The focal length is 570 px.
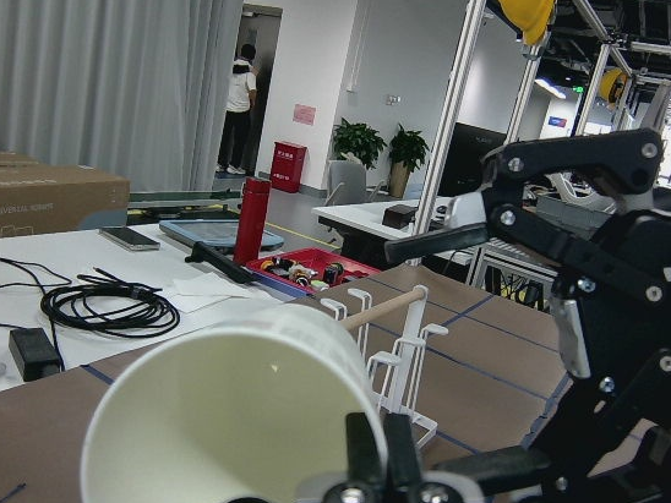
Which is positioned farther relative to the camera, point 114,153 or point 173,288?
point 114,153

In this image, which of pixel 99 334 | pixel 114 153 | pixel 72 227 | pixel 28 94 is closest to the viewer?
pixel 99 334

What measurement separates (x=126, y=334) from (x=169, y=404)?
0.832 metres

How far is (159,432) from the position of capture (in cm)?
19.1

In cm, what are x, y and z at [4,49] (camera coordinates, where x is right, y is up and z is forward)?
(-191.4, 116.8, 328.5)

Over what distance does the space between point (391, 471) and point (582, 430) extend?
0.360 feet

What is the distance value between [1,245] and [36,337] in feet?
1.663

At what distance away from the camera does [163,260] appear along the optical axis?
1.356 meters

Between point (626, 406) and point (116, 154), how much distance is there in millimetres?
4286

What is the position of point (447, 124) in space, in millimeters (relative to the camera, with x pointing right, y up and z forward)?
(268, 305, 1351)

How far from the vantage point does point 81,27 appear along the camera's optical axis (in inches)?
141.62

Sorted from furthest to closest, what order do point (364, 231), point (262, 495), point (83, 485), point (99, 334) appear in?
point (364, 231)
point (99, 334)
point (262, 495)
point (83, 485)

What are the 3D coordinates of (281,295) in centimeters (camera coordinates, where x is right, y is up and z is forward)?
(-12.2, -9.9, 127.7)

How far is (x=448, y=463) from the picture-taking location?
0.760 ft

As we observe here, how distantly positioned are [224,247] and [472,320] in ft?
2.140

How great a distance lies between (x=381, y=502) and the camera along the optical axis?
0.375 feet

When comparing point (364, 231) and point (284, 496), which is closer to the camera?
point (284, 496)

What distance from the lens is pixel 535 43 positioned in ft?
5.770

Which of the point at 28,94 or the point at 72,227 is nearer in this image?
the point at 72,227

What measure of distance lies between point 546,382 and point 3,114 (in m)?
3.524

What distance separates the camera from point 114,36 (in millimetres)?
3772

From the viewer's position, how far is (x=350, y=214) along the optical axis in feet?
7.780

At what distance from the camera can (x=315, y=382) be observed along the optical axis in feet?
0.718
